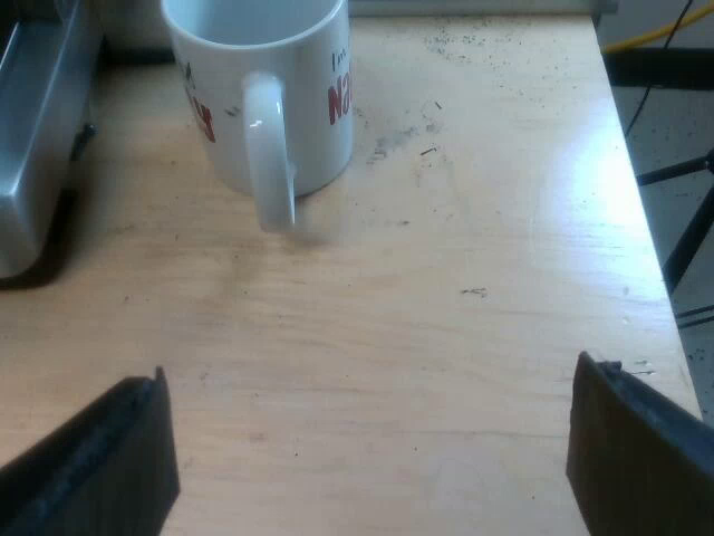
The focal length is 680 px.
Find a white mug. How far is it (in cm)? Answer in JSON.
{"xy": [268, 89], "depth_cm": 28.3}
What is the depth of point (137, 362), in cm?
30.5
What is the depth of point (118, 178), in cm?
36.7
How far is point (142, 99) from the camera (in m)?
0.40
